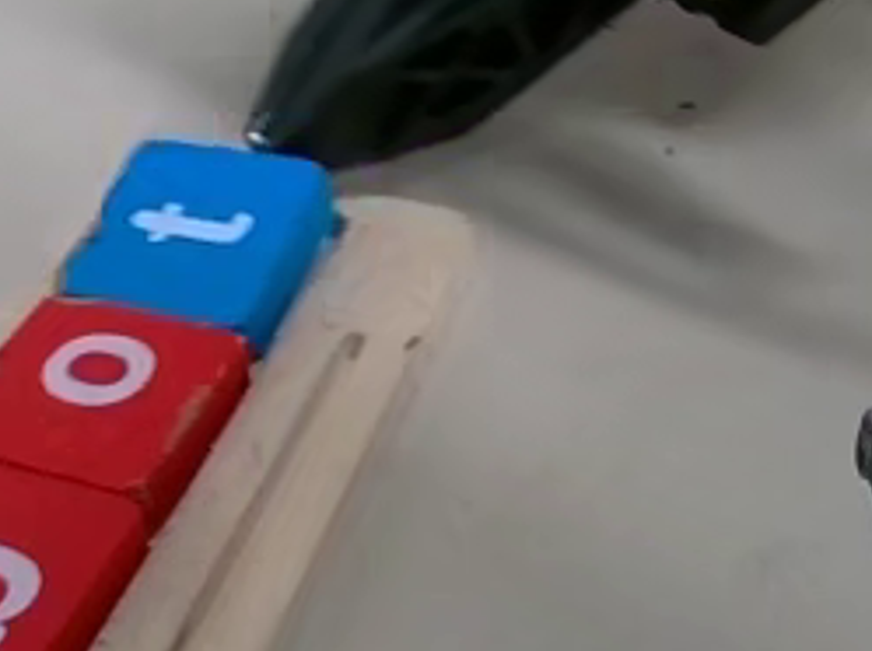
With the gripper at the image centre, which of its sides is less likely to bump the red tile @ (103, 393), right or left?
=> right
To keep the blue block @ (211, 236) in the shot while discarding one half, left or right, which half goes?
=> right
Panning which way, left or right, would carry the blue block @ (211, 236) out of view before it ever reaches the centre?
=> right
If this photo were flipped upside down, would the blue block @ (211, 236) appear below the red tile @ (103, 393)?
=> yes
